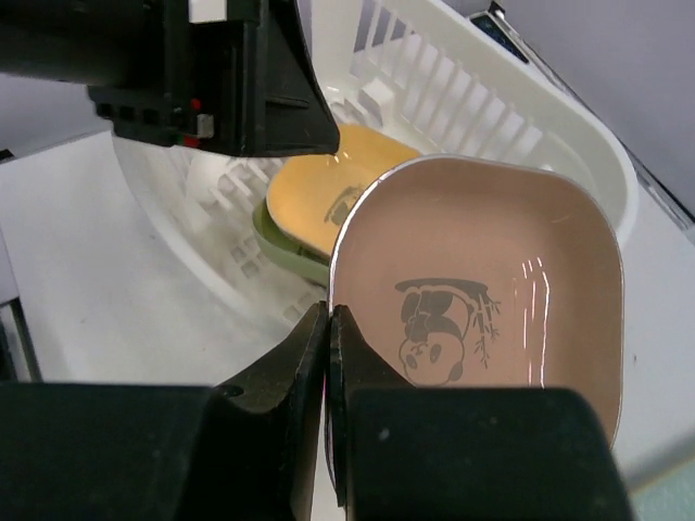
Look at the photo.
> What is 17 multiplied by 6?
17 multiplied by 6 is 102.
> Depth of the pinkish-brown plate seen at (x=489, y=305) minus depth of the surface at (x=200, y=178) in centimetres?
about -28.8 cm
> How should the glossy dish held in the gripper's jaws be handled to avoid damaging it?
Grip the rim firmly but gently
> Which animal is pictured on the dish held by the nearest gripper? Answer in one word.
Panda
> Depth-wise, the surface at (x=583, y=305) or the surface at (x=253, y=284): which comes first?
the surface at (x=583, y=305)
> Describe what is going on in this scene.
A dark gripper in the foreground is holding a square dish with rounded corners by its edge. Behind it, a white slatted basket on a pale surface holds a yellow dish and a green one. Another black gripper reaches in from the upper left.
